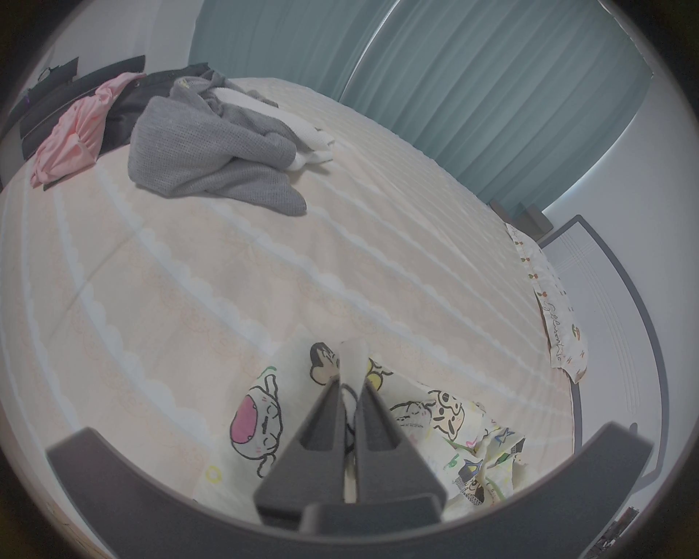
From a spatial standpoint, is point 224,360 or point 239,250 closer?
point 224,360

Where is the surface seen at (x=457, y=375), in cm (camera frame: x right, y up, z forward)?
(12.9, -11.2, 18.9)

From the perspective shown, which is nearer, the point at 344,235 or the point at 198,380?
the point at 198,380

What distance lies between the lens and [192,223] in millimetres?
148

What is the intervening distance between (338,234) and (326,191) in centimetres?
8.6

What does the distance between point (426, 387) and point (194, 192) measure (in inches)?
12.04

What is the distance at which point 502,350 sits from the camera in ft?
0.84

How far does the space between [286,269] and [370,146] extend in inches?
20.24

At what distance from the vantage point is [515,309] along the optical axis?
36.7 cm

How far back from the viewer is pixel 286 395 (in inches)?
3.78

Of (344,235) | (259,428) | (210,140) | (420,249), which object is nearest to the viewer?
(259,428)

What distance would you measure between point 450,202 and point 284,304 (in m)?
0.60

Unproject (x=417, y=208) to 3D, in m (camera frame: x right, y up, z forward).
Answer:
(0.143, 0.149, 0.365)

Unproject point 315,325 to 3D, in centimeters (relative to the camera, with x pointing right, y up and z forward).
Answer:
(-2.7, -3.8, 15.2)

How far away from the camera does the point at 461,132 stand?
2.899ft

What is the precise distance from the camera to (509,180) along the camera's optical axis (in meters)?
1.01

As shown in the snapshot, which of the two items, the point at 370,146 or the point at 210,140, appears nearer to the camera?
the point at 210,140

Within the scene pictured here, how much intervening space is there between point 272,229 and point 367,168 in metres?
0.29

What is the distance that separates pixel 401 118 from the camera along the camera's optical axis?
0.94 metres

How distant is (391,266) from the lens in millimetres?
231

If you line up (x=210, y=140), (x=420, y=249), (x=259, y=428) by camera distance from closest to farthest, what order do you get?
(x=259, y=428), (x=210, y=140), (x=420, y=249)

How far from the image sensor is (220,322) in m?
0.12

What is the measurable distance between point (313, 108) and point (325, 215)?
1.988ft
